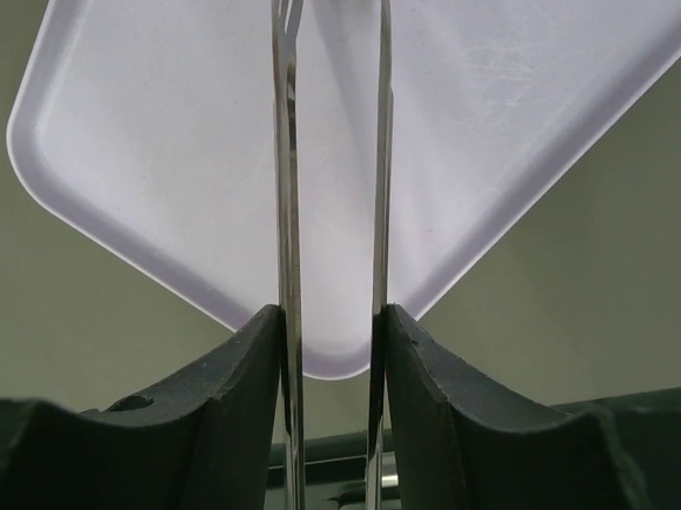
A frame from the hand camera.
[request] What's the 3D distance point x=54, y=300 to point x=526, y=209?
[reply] It's about 27.5 centimeters.
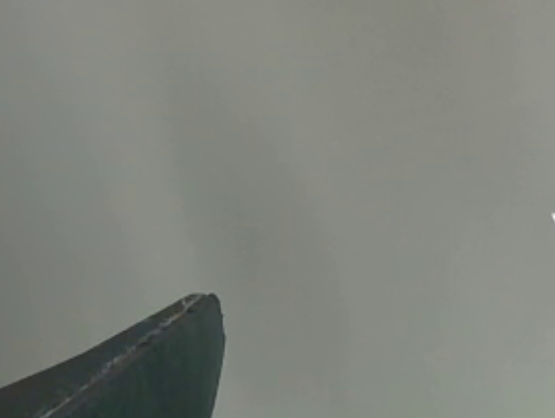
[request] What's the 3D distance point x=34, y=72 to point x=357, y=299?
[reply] It's about 15.6 centimeters.
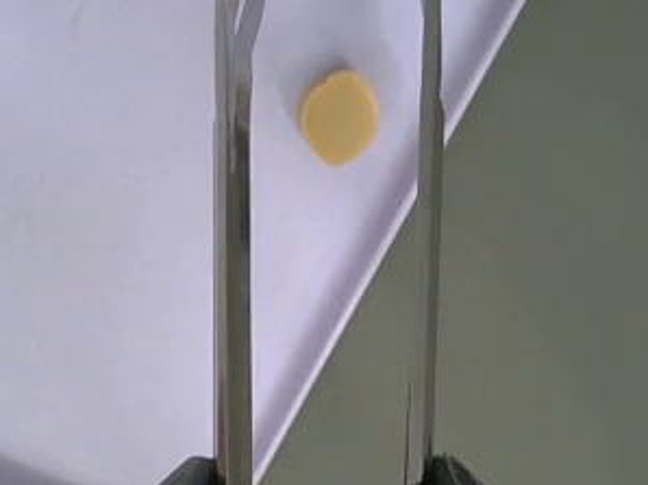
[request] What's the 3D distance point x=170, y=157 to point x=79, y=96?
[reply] It's about 3.1 centimeters.
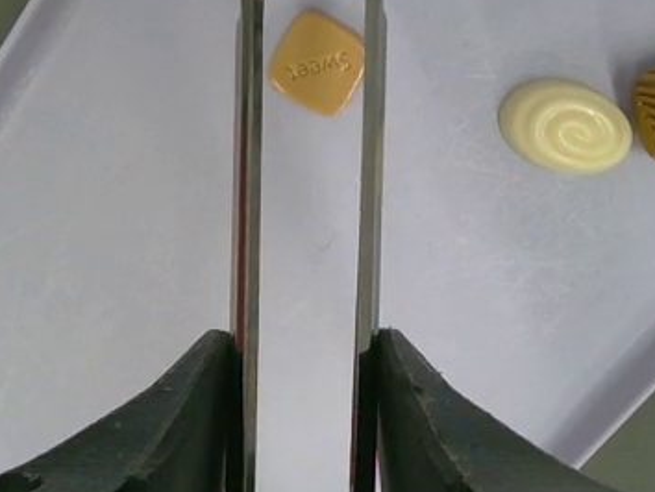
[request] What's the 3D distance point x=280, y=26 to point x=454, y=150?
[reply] It's about 6.5 centimeters.
